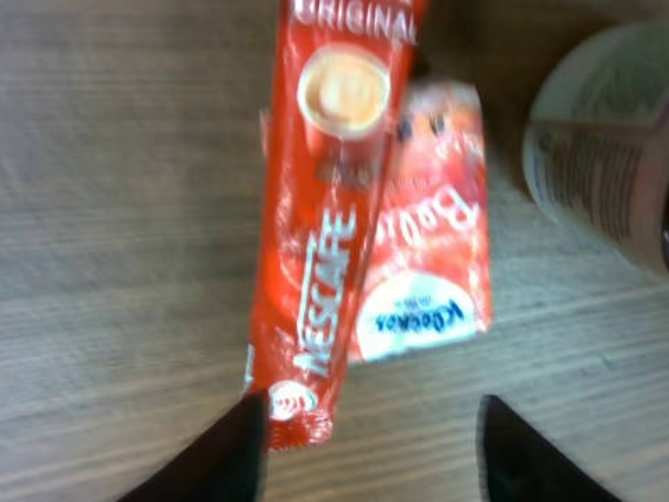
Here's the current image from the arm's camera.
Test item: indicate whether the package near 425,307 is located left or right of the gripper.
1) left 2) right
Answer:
2
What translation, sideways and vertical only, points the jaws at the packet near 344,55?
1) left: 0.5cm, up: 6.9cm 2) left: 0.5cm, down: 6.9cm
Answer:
1
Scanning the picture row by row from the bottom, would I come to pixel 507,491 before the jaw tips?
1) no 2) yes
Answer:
2
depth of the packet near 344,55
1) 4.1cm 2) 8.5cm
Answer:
2
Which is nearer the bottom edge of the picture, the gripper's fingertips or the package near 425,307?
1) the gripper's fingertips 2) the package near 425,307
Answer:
1
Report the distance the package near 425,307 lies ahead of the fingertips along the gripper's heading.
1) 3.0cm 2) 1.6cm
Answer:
1
